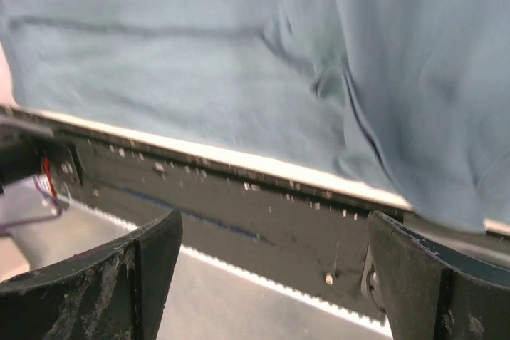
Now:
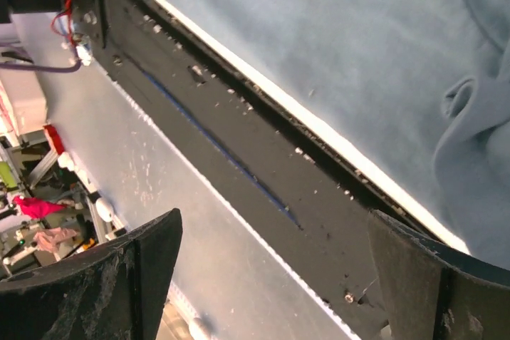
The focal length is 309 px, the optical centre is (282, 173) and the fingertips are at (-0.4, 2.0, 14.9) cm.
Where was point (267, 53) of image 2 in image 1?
[201, 130]
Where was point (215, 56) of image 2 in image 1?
[169, 153]
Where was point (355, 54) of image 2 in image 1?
[249, 106]
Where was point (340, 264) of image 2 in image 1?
[310, 256]
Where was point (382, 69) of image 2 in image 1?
[266, 107]
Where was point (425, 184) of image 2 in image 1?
[319, 159]
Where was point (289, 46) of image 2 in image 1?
[212, 120]
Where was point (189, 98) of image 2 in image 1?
[160, 191]
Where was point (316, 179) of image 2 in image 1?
[266, 200]
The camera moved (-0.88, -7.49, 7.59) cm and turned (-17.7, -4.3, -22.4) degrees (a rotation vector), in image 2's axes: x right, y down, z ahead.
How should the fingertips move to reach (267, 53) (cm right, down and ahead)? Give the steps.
Match in image 1: (201, 130)
Lens distortion: small
Corrected for the turn = (201, 130) rotated by (17.7, 4.3, 22.4) degrees = (262, 2)
Disparity in y = 2 - 53 = -51 px
Pixels from centre = 2 - 173 = -171 px
Depth = (focal length * move down - pixels from centre * move ahead) / disparity = (309 * (-7.49) - (-171) * 7.59) / (-51) = (-2314.41 - (-1297.89)) / (-51) = -1016.52 / (-51) = 19.9 cm
Right of the camera = (x - centre x) * depth / focal length = (267 - 282) * 19.9 / 309 = -1.0 cm
Down from the camera = (y - centre y) * depth / focal length = (53 - 173) * 19.9 / 309 = -7.7 cm
Offset = (right, down, depth) - fingertips = (-1.0, -7.7, 19.9) - (-0.4, 2.0, 14.9) = (-0.6, -9.7, 5.0) cm
Is that point where the fingertips would close? no
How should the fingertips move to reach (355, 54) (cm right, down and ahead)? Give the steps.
Match in image 1: (249, 106)
Lens distortion: small
Corrected for the turn = (249, 106) rotated by (17.7, 4.3, 22.4) degrees = (321, -6)
Disparity in y = -6 - 54 = -60 px
Pixels from centre = -6 - 173 = -179 px
Depth = (focal length * move down - pixels from centre * move ahead) / disparity = (309 * (-7.49) - (-179) * 7.59) / (-60) = (-2314.41 - (-1358.61)) / (-60) = -955.8 / (-60) = 15.9 cm
Right of the camera = (x - centre x) * depth / focal length = (355 - 282) * 15.9 / 309 = 3.8 cm
Down from the camera = (y - centre y) * depth / focal length = (54 - 173) * 15.9 / 309 = -6.1 cm
Offset = (right, down, depth) - fingertips = (3.8, -6.1, 15.9) - (-0.4, 2.0, 14.9) = (4.2, -8.1, 1.0) cm
Is that point where the fingertips would close? no
